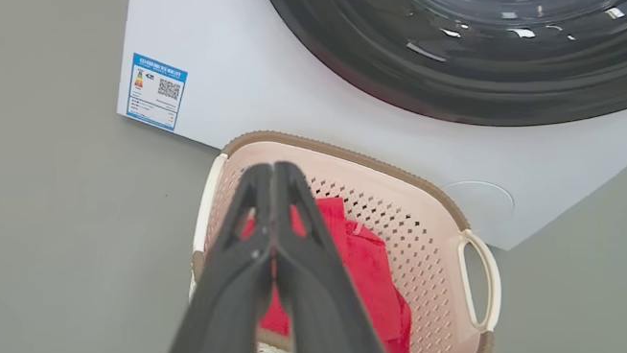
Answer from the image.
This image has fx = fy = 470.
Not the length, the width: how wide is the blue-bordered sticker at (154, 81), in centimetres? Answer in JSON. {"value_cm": 7.4}
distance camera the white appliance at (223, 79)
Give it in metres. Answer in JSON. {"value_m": 0.592}
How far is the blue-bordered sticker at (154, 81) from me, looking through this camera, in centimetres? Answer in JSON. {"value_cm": 62.1}
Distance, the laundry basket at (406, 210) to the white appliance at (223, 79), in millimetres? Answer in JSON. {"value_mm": 285}
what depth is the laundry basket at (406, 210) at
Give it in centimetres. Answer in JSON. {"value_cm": 59.9}
